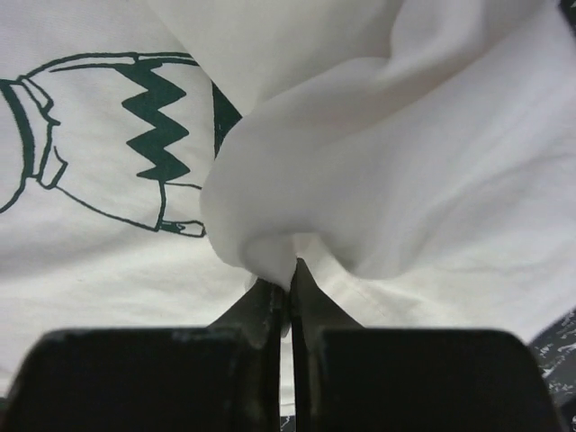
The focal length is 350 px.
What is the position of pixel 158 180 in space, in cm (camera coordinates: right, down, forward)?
(-6.1, -1.8, 16.0)

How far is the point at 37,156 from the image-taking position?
0.149 meters

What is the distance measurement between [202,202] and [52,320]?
0.402 ft

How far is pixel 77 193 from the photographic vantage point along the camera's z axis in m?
0.161

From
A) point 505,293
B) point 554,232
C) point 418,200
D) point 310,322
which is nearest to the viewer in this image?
point 310,322

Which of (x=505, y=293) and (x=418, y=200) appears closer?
(x=418, y=200)

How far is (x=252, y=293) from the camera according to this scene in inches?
4.04

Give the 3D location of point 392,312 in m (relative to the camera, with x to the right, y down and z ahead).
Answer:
(0.059, 0.054, 0.204)

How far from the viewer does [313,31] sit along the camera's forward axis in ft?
0.425

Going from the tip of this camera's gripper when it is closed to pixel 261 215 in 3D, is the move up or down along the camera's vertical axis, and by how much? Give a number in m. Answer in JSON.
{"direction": "up", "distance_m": 0.021}

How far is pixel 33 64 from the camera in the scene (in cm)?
13.0

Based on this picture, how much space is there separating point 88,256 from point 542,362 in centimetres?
33.4

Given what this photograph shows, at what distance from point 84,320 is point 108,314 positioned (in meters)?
0.015

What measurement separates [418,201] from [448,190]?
14 mm

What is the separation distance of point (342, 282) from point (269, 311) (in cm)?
10.4

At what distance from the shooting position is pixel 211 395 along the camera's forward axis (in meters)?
0.031

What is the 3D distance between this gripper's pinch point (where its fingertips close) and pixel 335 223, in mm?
28

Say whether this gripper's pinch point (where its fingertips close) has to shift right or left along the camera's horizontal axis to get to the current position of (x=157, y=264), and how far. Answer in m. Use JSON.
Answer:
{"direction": "left", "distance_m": 0.069}

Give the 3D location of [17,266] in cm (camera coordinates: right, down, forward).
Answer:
(-14.2, 2.4, 18.1)

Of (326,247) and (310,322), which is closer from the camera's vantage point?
(310,322)

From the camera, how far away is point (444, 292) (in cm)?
19.8

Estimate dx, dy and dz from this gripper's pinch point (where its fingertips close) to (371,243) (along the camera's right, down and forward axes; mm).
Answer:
(39, -8, 14)

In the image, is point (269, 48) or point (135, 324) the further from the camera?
point (135, 324)

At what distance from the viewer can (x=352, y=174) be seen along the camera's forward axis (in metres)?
0.145

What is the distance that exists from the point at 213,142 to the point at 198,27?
45 millimetres

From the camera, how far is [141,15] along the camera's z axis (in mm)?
125

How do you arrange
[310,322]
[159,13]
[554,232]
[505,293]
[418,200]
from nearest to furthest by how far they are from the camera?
[310,322] < [159,13] < [418,200] < [554,232] < [505,293]
